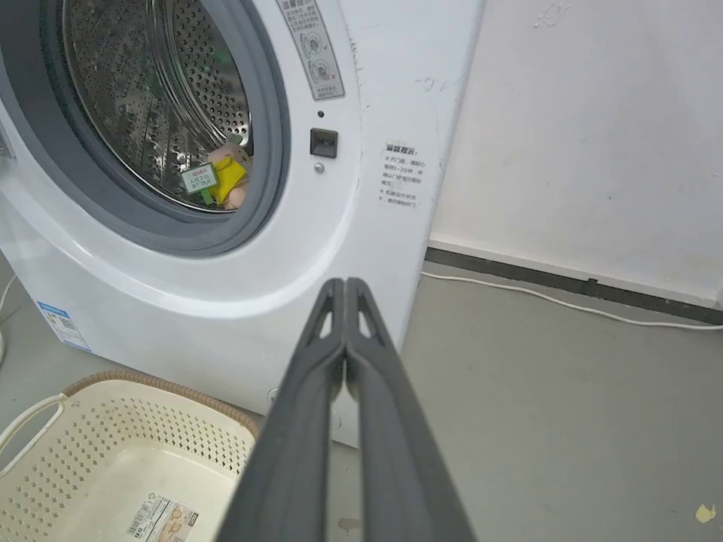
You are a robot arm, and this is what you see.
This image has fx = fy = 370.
Prompt: What's the depth to the printed sticker seen at (160, 517)? Give it in inches. Answer in a sentence.
Response: The distance between the camera and the printed sticker seen at (160, 517) comes out to 18.8 inches.

Prompt: I need to know: is the spot at (581, 73) over 10 inches from the camera?
Response: yes

Prompt: How far apart are the spot at (648, 378) and the printed sticker seen at (160, 517) in real space, point to point? Give it in inches. Reply in plain English.
Response: Straight-line distance, the spot at (648, 378) to the printed sticker seen at (160, 517): 34.4 inches.

Prompt: For the spot at (96, 179) and the spot at (583, 433), whose distance to the camera is larger? Answer in a sentence.
Response: Comparing the spot at (583, 433) and the spot at (96, 179), the more distant object is the spot at (583, 433).

Prompt: Which is the closer of the two, the spot at (278, 185) or the spot at (648, 378)? Answer in a sentence.
Response: When the spot at (278, 185) and the spot at (648, 378) are compared by distance to the camera, the closer is the spot at (278, 185).

Prompt: camera to the spot at (507, 266) distance pls
Give it in inches. Answer in a sentence.
Response: Relative to the camera, the spot at (507, 266) sits at a depth of 35.5 inches.

